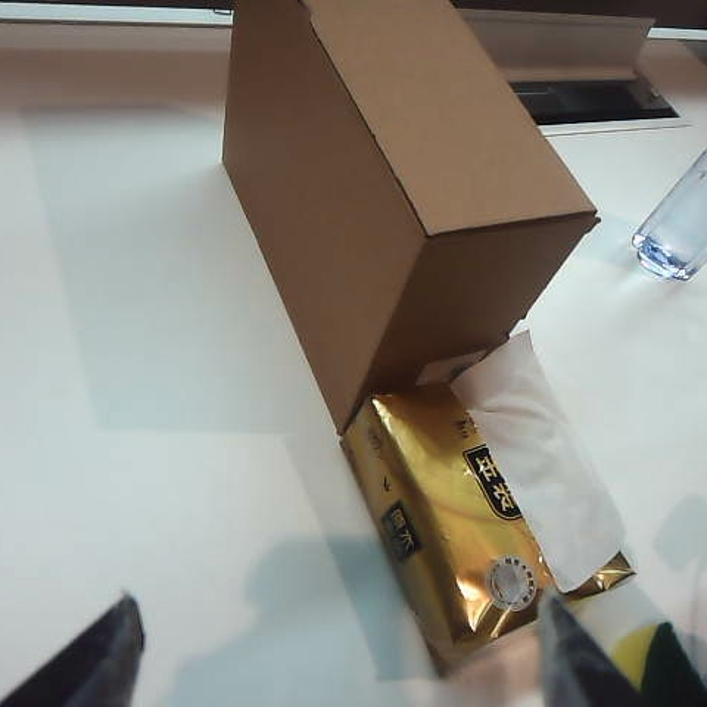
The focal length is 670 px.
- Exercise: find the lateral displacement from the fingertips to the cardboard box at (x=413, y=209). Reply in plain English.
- Taken left-right from the claw, the cardboard box at (x=413, y=209) is located 1.1 cm right.
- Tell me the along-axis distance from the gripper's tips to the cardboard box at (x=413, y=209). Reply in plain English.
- For the fingertips to be even with the cardboard box at (x=413, y=209), the arm must advance 19.5 cm.
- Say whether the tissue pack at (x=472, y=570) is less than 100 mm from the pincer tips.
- no
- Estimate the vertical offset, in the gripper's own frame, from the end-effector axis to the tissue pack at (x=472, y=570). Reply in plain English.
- The up/down move of the end effector in its own frame that lines it up with the tissue pack at (x=472, y=570) is 16.0 cm down.
